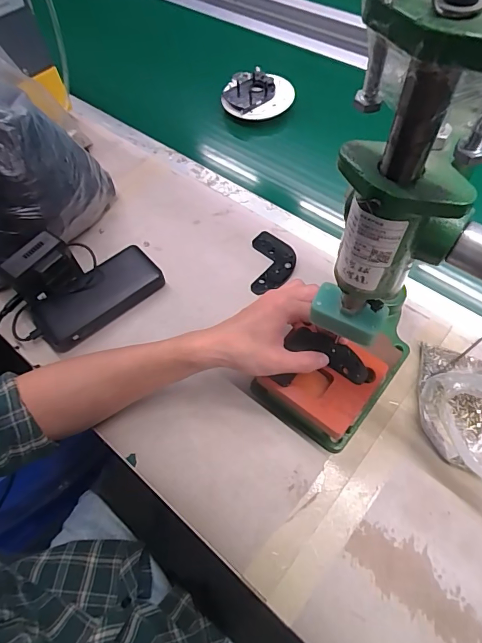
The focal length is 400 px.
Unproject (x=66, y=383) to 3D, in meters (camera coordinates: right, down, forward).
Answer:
(-0.172, 0.061, 0.398)

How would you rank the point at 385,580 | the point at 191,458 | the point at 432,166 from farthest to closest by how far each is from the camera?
the point at 191,458 → the point at 385,580 → the point at 432,166

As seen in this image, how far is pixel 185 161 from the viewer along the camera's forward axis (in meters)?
0.658

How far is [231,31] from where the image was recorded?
3.033 feet

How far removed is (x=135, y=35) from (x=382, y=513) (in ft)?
4.136

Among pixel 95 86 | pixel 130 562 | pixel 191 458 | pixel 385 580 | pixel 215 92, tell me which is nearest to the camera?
pixel 385 580

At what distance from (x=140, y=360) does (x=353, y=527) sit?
25.7 centimetres

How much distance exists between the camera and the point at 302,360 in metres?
0.386

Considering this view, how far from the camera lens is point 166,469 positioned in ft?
1.364

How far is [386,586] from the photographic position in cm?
35.4

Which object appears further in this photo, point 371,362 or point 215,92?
point 215,92

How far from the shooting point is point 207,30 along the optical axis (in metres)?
0.964

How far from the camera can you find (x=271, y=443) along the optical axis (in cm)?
42.3

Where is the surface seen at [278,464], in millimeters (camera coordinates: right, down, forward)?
(38, 145, 412)

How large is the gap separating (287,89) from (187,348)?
0.544 meters

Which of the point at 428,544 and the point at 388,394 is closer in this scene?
the point at 428,544

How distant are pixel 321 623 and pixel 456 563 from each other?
13.0 cm

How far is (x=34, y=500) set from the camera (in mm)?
657

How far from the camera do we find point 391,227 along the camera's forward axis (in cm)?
22.6

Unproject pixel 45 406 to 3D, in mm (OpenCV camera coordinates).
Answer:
(-189, 82, 392)

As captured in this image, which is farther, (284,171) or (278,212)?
(284,171)

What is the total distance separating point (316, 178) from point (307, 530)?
1.009 m

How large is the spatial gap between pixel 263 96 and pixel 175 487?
2.056ft
